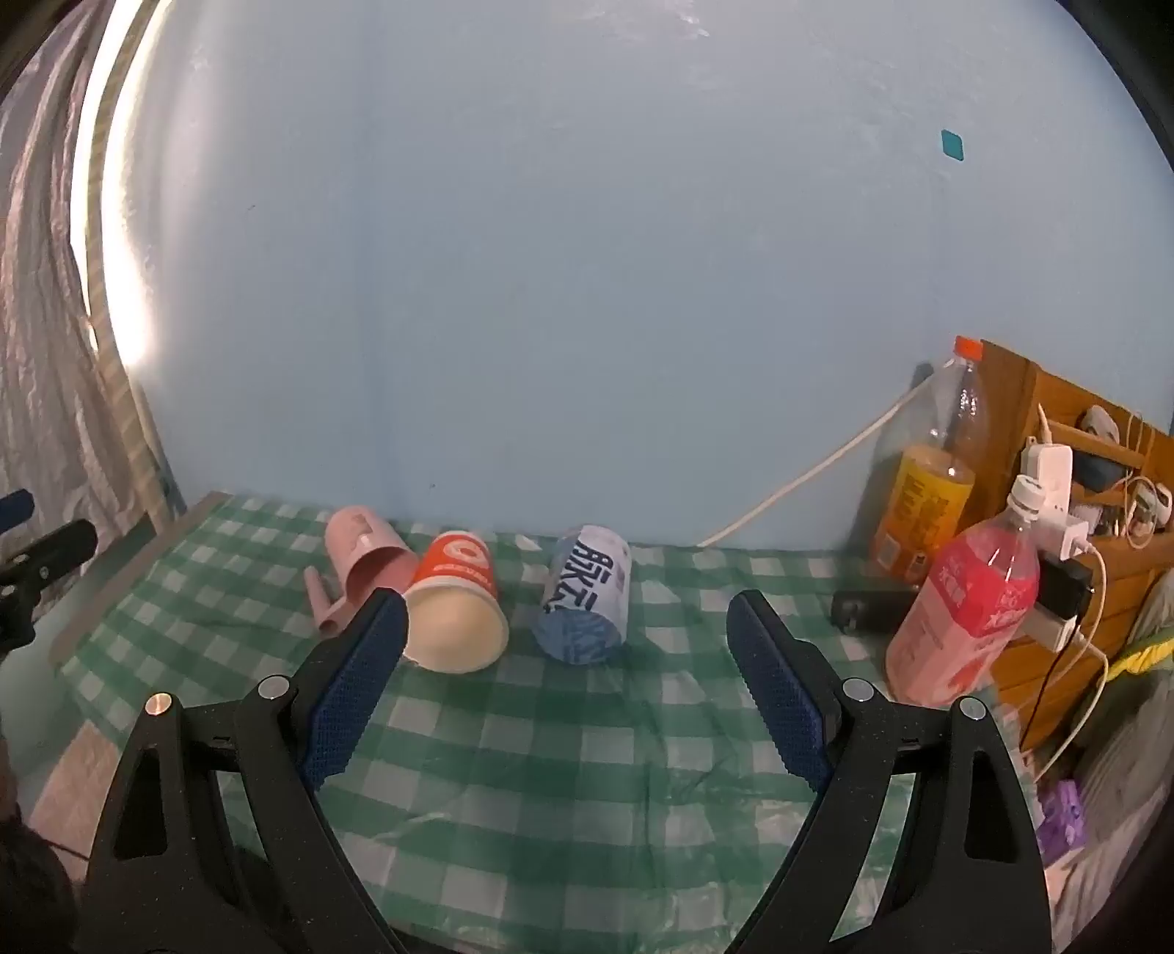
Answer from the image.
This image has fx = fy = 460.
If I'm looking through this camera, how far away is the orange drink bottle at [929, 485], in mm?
320 mm
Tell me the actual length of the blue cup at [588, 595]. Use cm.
11.7 cm
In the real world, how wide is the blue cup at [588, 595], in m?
0.065 m
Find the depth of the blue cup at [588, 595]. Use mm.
318 mm
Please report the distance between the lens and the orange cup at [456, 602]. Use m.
0.307 m
